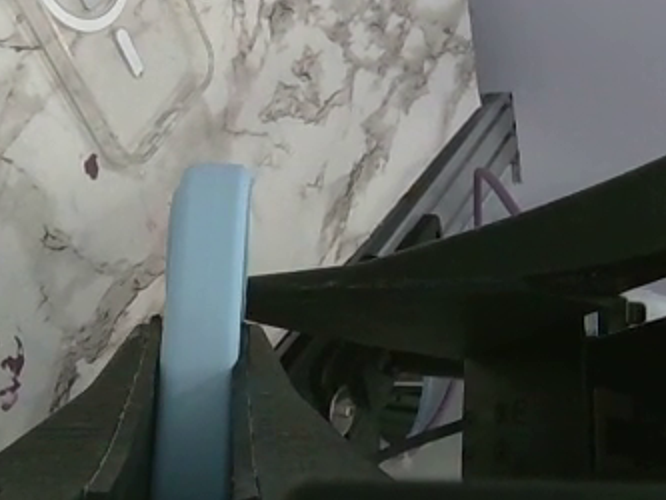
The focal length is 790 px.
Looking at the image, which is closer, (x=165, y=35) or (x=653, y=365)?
(x=653, y=365)

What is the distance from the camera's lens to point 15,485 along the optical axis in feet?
0.233

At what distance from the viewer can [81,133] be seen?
0.283 m

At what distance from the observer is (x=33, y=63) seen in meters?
0.261

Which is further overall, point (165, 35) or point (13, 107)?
point (165, 35)

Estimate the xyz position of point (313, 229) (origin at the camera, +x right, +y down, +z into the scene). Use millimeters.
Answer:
(-12, -12, 447)

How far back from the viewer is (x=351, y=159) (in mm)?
484

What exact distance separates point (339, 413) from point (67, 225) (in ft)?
0.783

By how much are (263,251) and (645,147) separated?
1.458ft

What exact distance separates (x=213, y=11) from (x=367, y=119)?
0.170 metres

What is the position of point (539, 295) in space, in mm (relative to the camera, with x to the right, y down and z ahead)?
(45, 10, 181)

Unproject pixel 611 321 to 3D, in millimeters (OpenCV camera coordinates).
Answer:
(67, 17, 201)

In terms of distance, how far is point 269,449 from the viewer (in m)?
0.086

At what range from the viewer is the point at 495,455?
21.4 cm

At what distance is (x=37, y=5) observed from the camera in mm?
260

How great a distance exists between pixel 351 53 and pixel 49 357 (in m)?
0.280

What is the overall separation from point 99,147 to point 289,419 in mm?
221

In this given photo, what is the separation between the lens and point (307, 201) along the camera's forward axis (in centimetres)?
43.8

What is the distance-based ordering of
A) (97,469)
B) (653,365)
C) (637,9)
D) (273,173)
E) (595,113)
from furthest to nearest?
(595,113)
(637,9)
(273,173)
(653,365)
(97,469)

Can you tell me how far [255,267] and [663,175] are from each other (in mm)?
254

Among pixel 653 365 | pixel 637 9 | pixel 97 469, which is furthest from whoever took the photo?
pixel 637 9

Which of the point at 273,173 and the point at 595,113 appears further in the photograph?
the point at 595,113

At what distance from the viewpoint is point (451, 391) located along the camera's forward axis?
1.996 feet
